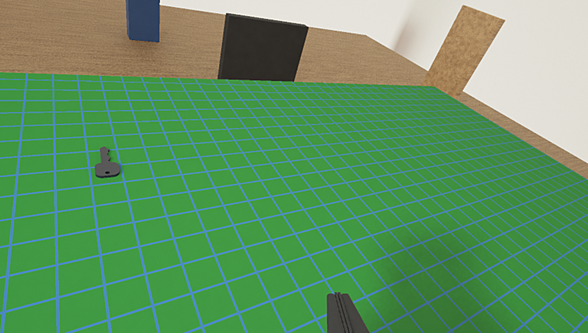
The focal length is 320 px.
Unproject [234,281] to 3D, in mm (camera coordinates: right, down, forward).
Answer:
(-47, 90, 251)

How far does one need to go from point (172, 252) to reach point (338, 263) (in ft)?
0.47

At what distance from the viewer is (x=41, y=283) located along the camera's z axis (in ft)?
0.70

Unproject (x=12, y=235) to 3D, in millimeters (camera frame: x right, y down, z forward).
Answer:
(-205, 50, 234)

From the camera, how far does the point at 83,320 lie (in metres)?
0.20

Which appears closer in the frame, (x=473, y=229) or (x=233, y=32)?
(x=473, y=229)

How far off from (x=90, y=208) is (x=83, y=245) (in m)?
0.04

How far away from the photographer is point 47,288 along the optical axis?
21.2cm

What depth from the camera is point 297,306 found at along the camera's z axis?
9.76 inches

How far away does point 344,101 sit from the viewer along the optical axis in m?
0.60

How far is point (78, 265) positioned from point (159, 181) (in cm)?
10.5

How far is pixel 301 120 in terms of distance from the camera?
0.50m

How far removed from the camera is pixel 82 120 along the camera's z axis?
1.178 ft

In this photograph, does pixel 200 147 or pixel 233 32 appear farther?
pixel 233 32

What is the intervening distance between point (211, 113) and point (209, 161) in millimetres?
110

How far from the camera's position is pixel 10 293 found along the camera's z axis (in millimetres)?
203

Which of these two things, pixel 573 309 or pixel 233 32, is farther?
pixel 233 32
